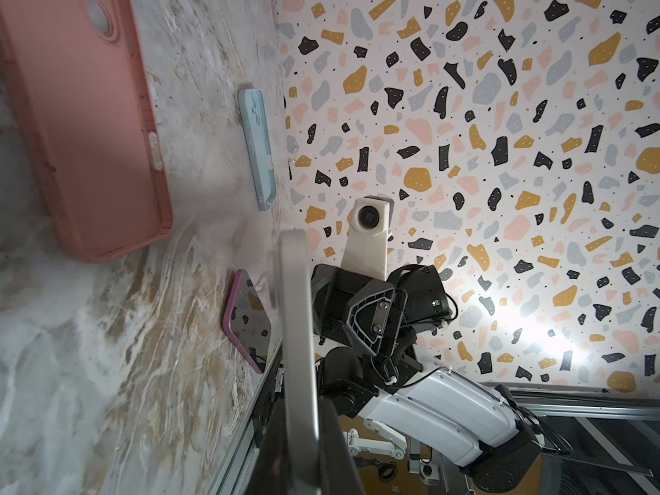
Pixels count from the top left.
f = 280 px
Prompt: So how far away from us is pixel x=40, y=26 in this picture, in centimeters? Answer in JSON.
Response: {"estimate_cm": 11.8}

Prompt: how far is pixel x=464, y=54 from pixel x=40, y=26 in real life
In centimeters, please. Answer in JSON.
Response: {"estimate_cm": 71.6}

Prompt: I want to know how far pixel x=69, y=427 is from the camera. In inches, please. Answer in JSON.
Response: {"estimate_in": 4.6}

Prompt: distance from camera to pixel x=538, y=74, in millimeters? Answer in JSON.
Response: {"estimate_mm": 641}

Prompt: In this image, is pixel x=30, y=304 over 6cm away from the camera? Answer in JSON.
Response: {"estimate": true}

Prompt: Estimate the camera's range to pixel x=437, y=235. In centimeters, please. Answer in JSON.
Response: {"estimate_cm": 71.1}

